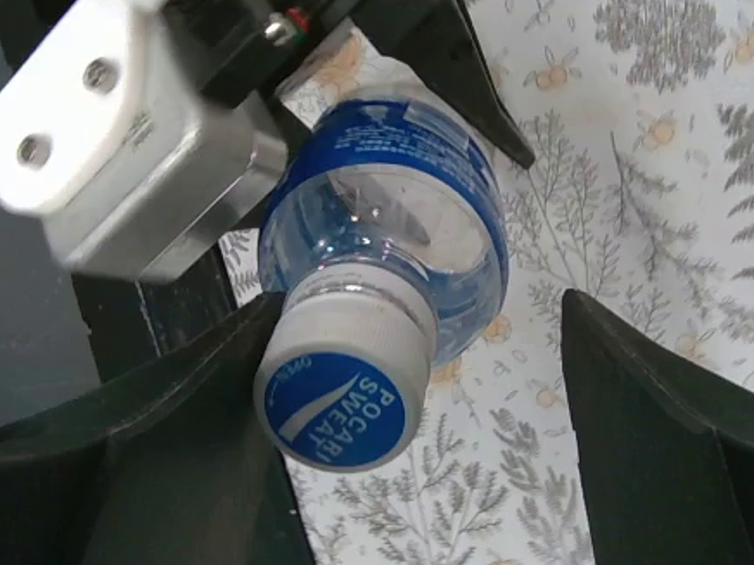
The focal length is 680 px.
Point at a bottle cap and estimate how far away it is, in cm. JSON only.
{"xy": [345, 375], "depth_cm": 11.2}
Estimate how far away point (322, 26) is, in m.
0.16
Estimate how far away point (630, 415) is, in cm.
9.7
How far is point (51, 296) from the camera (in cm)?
47.9
